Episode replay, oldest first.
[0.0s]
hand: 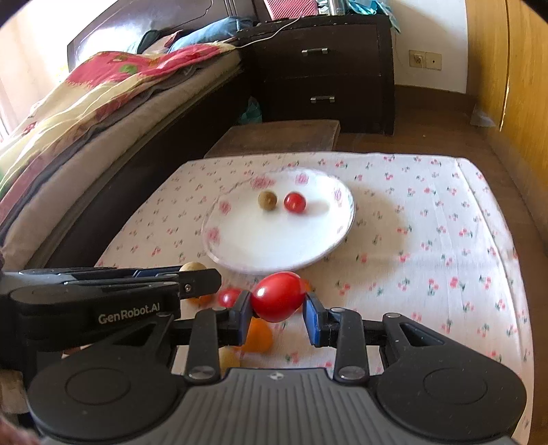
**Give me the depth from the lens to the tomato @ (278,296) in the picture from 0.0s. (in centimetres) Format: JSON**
{"result_cm": 13.4}

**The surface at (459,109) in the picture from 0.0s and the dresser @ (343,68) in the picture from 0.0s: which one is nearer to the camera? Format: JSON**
{"result": "dresser @ (343,68) in the picture from 0.0s"}

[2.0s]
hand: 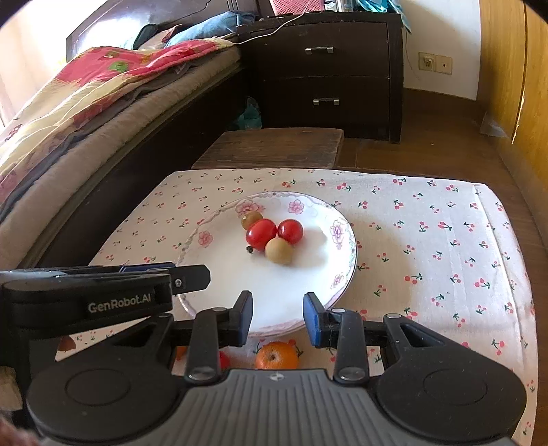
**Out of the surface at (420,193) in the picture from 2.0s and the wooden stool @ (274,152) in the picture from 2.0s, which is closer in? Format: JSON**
{"result": "surface at (420,193) in the picture from 2.0s"}

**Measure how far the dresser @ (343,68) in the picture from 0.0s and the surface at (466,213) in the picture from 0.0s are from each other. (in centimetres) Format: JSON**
{"result_cm": 76.0}

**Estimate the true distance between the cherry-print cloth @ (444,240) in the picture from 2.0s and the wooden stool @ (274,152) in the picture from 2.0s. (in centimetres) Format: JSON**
{"result_cm": 32.3}

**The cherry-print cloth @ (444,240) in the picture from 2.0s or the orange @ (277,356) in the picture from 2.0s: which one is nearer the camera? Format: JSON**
{"result": "orange"}

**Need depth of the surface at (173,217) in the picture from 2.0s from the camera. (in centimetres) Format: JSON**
{"result_cm": 37.6}

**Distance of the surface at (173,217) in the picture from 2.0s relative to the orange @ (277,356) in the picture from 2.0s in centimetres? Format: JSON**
{"result_cm": 27.7}

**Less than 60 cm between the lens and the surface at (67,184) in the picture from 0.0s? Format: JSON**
{"result": true}

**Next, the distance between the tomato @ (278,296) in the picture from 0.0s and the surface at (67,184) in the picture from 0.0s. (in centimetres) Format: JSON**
{"result_cm": 42.3}

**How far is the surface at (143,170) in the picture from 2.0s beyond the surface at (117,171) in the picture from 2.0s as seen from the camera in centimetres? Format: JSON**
{"result_cm": 6.6}

